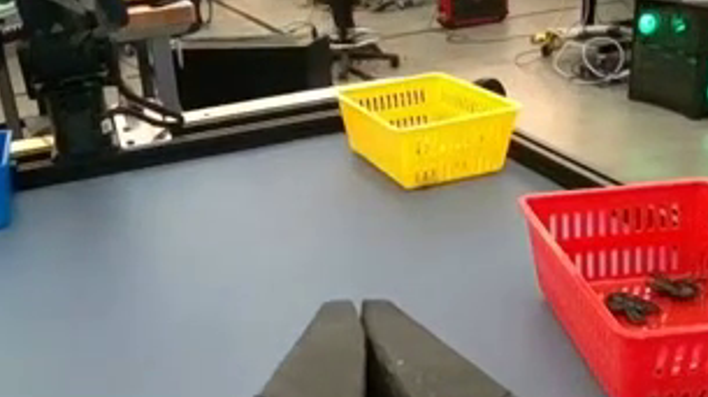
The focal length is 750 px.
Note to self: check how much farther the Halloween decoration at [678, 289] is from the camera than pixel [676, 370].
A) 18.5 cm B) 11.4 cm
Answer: B
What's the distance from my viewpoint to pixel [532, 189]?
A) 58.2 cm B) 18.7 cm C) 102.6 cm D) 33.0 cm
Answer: A
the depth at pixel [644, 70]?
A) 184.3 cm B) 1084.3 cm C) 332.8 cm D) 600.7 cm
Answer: C
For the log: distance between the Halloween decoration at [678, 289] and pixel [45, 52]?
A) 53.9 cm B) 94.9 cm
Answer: A
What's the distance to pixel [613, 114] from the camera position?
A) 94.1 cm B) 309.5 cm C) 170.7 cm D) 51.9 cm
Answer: B
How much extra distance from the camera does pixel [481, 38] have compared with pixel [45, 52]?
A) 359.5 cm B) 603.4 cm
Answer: A
